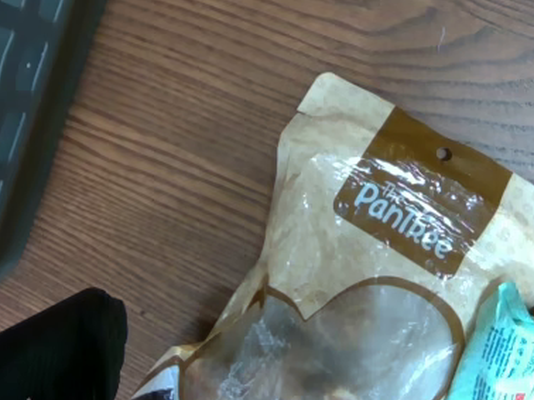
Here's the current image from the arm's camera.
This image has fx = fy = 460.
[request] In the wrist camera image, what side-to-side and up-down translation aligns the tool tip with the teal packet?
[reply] right 78 millimetres, then down 107 millimetres
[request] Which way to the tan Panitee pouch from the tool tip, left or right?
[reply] right
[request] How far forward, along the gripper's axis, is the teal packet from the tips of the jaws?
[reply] around 70 millimetres
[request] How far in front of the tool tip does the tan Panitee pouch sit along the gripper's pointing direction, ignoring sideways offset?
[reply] around 114 millimetres
